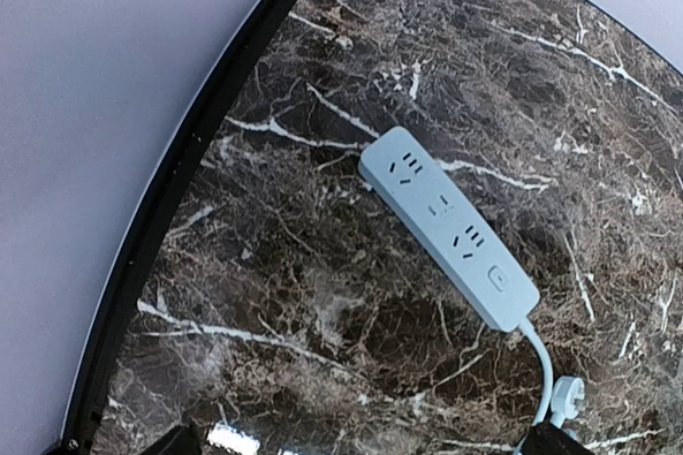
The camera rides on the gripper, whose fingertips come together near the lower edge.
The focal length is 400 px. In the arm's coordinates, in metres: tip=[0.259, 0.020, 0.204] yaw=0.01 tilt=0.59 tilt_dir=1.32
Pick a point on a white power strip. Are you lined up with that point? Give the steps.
White power strip: at (438, 213)
Going straight down, the gripper lands at: (320, 357)
Gap right in the picture: about 0.084 m
Gap up in the picture: about 0.102 m
Picture right, in the arm's axes = (cos(yaw), sin(yaw)) = (cos(0.01), sin(0.01)) = (1.000, 0.010)
Picture up, in the arm's axes = (-sin(yaw), cos(yaw)) = (-0.010, 1.000)
Move = gap right * picture right + gap up * picture up = 0.084 * (1.000, 0.010) + 0.102 * (-0.010, 1.000) = (0.083, 0.103) m
New position = tip + move = (0.259, 0.020) + (0.083, 0.103) = (0.342, 0.123) m
Distance to move = sqrt(0.083^2 + 0.103^2) = 0.132 m
Lined up (within 0.02 m)? 0.132 >= 0.02, so no
